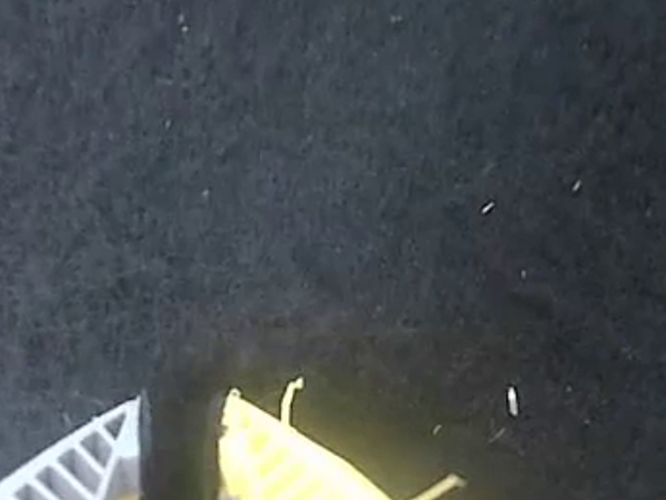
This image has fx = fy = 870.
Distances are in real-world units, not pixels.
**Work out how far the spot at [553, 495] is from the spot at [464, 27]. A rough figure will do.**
Approximately 76mm.

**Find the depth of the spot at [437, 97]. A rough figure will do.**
Approximately 147mm.

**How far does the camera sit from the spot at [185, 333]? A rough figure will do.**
Approximately 134mm.

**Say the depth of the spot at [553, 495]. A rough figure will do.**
Approximately 140mm.

